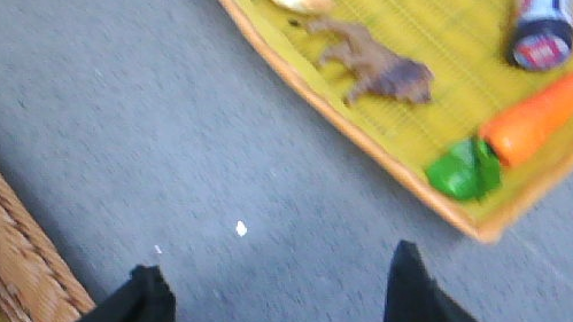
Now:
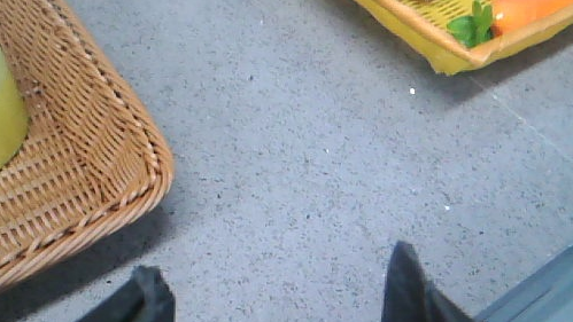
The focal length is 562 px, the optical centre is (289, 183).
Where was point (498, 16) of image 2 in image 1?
[505, 142]
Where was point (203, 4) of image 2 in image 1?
[178, 130]
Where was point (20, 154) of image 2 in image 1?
out of view
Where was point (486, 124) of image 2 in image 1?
[494, 260]
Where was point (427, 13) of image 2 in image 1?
[424, 116]
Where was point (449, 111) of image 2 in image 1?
[455, 247]
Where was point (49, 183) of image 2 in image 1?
out of view
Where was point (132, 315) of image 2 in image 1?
on the gripper
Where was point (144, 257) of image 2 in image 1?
out of view
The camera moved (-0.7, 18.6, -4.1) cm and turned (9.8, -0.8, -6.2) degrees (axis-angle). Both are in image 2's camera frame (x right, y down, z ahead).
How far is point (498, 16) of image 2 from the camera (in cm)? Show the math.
Same point in image 1: (505, 142)
Lens distortion: small
With the camera's turn undone = (505, 142) rotated by (-9.8, 0.8, 6.2) degrees = (513, 263)
Shift in y = 263 − 16 = 247 px
Pixels from centre = 263 − 183 = 80 px
Depth = (focal length × move down − pixels from centre × move ahead) / shift = (562 × 18.6 − 80 × (-4.1)) / 247 = (10453.2 − (-328)) / 247 = 10781.2 / 247 = 43.6 cm
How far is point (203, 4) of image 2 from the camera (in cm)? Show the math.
Same point in image 1: (178, 130)
Lens distortion: small
With the camera's turn undone = (178, 130) rotated by (-9.8, 0.8, 6.2) degrees = (188, 215)
Shift in y = 215 − 4 = 211 px
Pixels from centre = 215 − 183 = 32 px
Depth = (focal length × move down − pixels from centre × move ahead) / shift = (562 × 18.6 − 32 × (-4.1)) / 211 = (10453.2 − (-131.2)) / 211 = 10584.4 / 211 = 50.2 cm
